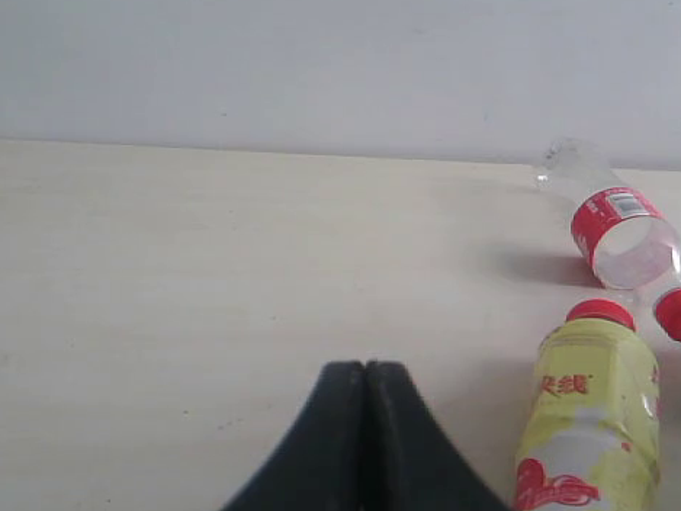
Operator: Distance of pixel (138, 349) from the lens?
Robot: 430 mm.
Operator: How far is pixel (368, 304) to pixel (204, 411)?
Robot: 141 mm.
Operator: Find the distance between pixel (535, 487) and the camera.
Robot: 301 mm.
Operator: Determine the distance from pixel (591, 489) to pixel (535, 487).
Robot: 23 mm.
Operator: If you stretched a string from pixel (539, 241) straight to pixel (138, 349), how long would it be?
Robot: 324 mm.
